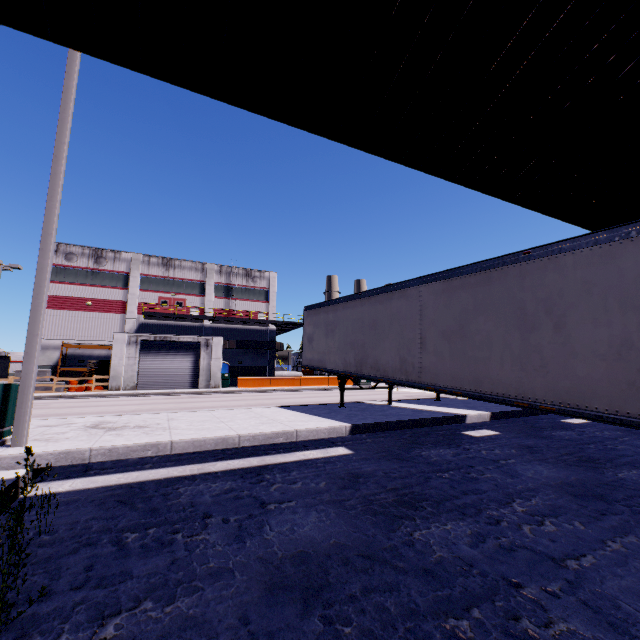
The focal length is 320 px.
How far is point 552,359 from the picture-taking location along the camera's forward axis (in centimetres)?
530

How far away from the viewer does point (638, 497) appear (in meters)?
5.07

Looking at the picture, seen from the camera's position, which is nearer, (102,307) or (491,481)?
(491,481)

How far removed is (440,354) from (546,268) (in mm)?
2806

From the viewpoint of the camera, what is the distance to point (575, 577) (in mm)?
3174

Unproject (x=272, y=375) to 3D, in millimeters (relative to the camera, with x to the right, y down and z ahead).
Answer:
(-6058, 7078, 40812)

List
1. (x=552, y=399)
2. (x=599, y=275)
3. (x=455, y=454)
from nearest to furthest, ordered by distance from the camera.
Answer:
(x=599, y=275) < (x=552, y=399) < (x=455, y=454)

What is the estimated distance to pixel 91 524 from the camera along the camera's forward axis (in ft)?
13.0

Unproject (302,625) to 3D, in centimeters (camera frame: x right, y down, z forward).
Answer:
(-14, 243, 254)

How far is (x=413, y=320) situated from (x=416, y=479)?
396 centimetres

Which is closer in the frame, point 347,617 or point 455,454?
point 347,617

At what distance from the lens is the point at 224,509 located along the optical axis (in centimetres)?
440

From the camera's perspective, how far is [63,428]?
745 centimetres

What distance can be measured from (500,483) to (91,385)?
29849 mm

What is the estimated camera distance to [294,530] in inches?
154

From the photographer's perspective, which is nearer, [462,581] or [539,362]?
[462,581]

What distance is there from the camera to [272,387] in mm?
31781

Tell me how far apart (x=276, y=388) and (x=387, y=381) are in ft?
70.5

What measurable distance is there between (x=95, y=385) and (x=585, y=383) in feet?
109

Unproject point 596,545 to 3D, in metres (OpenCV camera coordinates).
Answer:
(3.22, 2.63, 3.73)

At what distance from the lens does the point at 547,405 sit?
5312 mm

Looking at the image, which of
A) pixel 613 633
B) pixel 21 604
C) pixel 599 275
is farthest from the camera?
pixel 599 275

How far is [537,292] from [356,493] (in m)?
4.58
